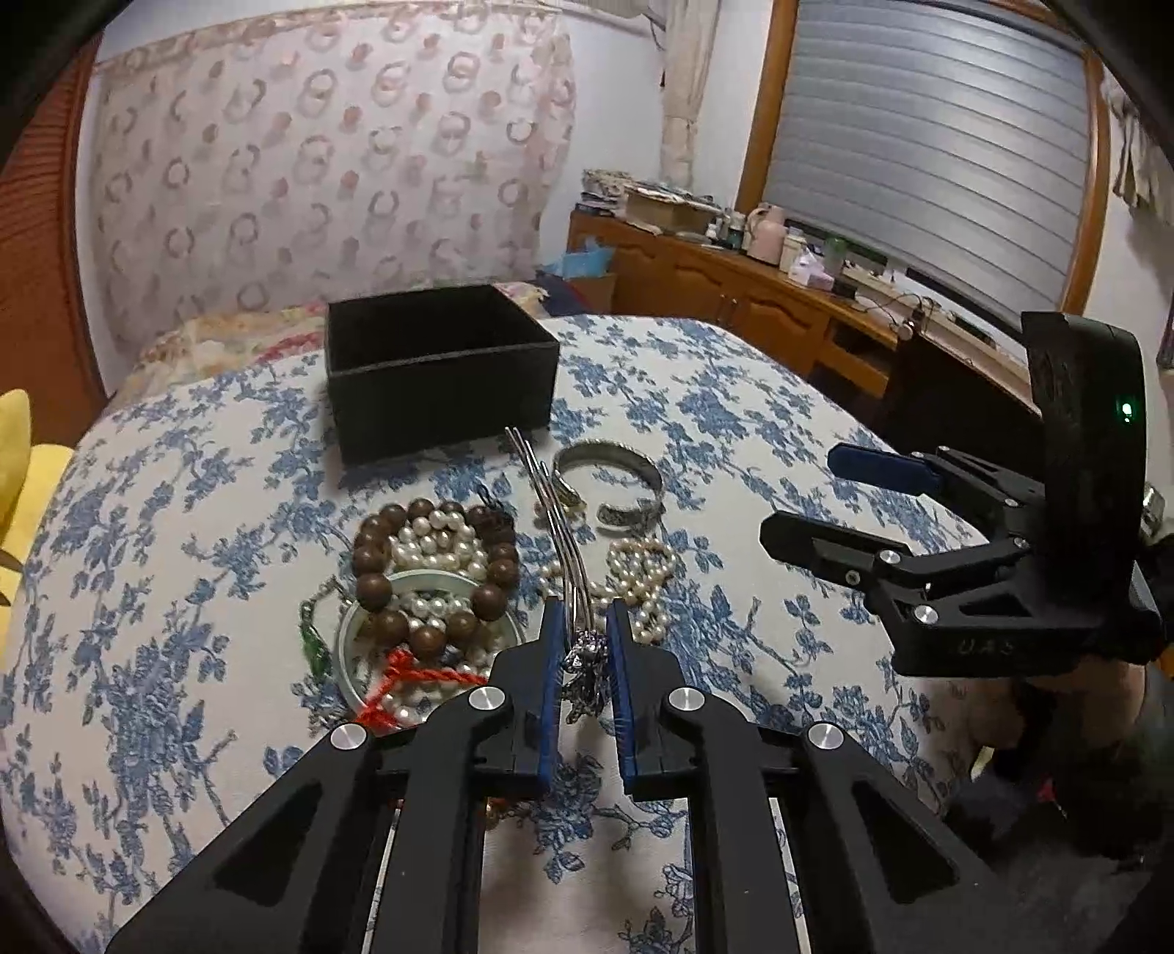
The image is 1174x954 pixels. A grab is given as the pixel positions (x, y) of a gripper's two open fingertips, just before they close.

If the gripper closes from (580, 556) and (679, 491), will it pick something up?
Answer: No

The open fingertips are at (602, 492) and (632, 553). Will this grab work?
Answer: Yes

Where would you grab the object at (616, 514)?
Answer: [[620, 501], [643, 540]]

